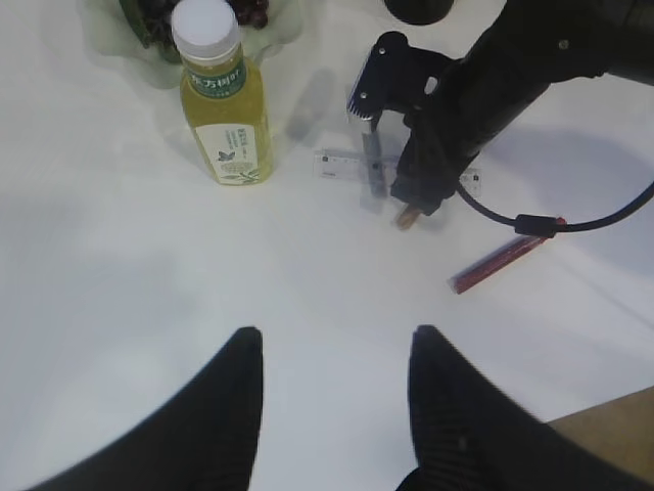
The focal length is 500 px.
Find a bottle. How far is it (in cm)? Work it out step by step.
Position in the image: (223, 101)
Opposite edges: (181, 97), (263, 86)
Apparent span = sqrt((263 - 181)^2 + (97 - 86)^2) = 83 px
Real span ≈ 6.0 cm
Distance = focal length * real span / apparent span = 500 * 6.0 / 83 = 36.1 cm
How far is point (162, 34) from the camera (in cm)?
51.7
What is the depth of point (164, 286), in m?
0.463
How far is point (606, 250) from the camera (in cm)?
49.5
